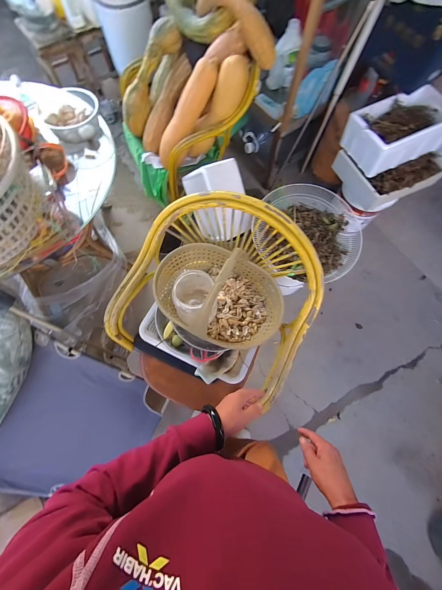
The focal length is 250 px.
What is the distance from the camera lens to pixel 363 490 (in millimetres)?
1165

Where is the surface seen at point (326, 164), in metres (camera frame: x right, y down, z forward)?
(0.657, -0.811, 1.535)

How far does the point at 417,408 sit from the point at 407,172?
1158 millimetres

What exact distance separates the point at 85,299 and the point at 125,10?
63.61 inches

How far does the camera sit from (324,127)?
142.8cm

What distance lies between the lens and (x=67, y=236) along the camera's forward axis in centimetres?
83.7

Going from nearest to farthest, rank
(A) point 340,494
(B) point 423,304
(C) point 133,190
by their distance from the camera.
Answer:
(A) point 340,494 < (B) point 423,304 < (C) point 133,190

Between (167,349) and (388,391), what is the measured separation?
46.62 inches

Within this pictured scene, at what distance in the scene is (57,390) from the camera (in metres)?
0.95

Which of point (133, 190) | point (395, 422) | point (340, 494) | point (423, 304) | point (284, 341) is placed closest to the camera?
point (340, 494)

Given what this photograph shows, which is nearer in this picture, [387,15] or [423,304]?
[387,15]

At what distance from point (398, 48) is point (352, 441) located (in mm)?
1749

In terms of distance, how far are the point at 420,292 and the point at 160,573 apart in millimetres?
1719

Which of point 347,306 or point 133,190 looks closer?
point 347,306

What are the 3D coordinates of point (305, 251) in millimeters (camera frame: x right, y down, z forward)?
(258, -133, 757)

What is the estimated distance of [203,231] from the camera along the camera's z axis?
134.3cm

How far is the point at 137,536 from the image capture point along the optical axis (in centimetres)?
19.8

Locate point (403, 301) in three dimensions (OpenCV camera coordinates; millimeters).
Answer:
(1036, 37, 1403)

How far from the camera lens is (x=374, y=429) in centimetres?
123.5

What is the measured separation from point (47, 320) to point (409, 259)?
2.02m

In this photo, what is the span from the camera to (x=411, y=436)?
1.23 meters

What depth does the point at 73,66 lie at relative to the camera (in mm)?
1756

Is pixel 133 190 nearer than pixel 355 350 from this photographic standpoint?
No
